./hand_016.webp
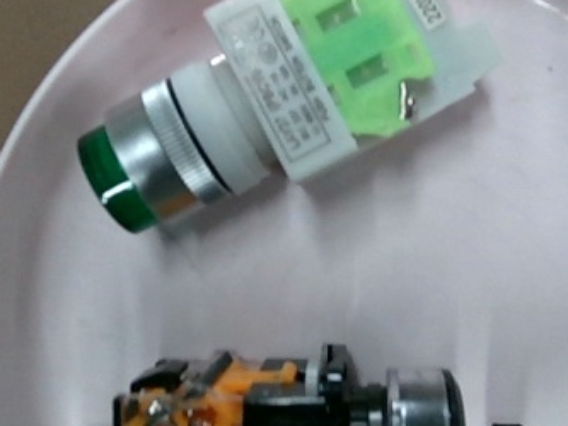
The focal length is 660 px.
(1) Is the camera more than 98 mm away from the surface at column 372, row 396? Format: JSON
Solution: {"value": true}
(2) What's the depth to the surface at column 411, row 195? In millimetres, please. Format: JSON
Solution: {"value_mm": 148}
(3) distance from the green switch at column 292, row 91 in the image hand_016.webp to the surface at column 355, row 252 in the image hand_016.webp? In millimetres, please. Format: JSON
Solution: {"value_mm": 44}
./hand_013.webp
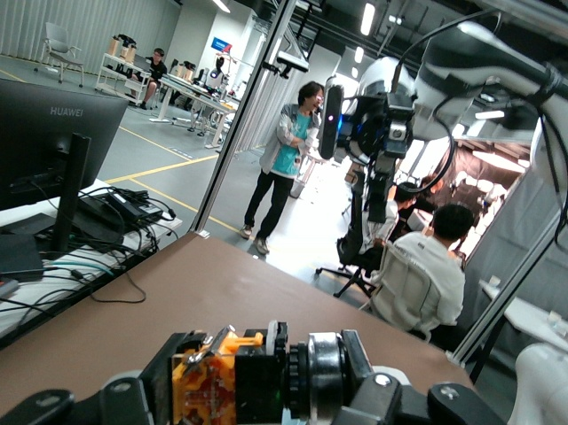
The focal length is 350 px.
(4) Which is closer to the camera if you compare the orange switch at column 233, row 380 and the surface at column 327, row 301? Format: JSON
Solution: {"value": "orange switch at column 233, row 380"}
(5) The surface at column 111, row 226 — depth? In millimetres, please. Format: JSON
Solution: {"value_mm": 1088}
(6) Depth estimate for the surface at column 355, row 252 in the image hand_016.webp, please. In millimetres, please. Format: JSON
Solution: {"value_mm": 150}
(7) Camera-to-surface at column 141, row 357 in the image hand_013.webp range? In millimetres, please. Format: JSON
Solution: {"value_mm": 738}
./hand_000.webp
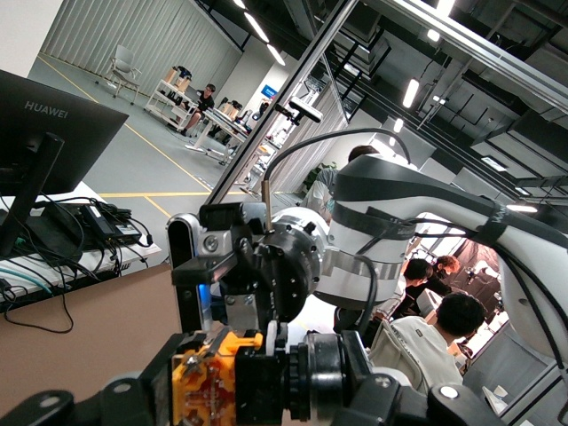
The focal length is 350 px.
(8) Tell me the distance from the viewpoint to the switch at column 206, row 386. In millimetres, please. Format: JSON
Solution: {"value_mm": 126}
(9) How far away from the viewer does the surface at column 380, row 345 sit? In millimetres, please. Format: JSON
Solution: {"value_mm": 1866}
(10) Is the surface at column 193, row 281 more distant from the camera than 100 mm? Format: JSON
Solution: {"value": true}
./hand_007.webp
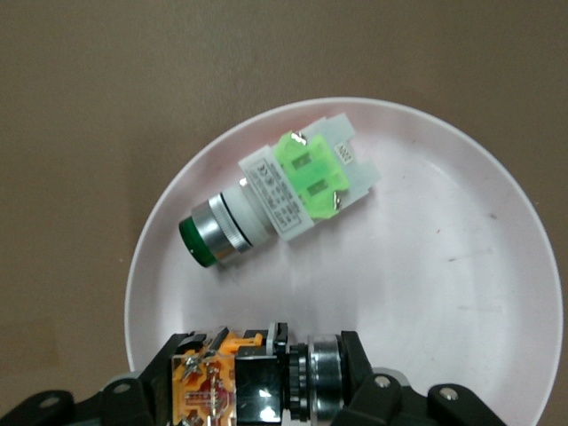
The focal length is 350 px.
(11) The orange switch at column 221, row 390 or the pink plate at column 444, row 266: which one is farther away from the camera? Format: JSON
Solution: {"value": "pink plate"}
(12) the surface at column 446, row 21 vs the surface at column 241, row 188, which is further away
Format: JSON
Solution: {"value": "surface at column 446, row 21"}
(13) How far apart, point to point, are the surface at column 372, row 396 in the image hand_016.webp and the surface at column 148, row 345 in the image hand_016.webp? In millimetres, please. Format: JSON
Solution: {"value_mm": 52}
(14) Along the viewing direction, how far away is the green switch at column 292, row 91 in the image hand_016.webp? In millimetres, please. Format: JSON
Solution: {"value_mm": 122}
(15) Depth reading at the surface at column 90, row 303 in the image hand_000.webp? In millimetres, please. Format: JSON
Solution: {"value_mm": 883}
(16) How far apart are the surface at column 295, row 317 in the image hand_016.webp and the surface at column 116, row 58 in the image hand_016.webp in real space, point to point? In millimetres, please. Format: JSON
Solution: {"value_mm": 68}
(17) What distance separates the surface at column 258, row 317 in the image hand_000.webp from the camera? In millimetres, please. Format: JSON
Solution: {"value_mm": 289}
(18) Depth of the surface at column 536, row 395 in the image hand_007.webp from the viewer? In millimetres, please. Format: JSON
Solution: {"value_mm": 148}
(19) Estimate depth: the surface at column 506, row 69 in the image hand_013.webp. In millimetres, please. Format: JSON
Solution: {"value_mm": 435}
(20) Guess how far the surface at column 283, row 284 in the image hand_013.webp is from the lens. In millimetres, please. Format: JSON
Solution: {"value_mm": 1324}
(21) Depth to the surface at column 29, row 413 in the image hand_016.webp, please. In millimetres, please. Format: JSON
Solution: {"value_mm": 148}
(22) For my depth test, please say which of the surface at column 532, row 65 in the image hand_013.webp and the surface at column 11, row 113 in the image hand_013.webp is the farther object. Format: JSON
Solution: {"value": "surface at column 11, row 113 in the image hand_013.webp"}
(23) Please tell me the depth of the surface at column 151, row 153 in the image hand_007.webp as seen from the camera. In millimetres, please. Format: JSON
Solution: {"value_mm": 161}
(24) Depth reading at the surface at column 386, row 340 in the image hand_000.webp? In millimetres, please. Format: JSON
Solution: {"value_mm": 1843}
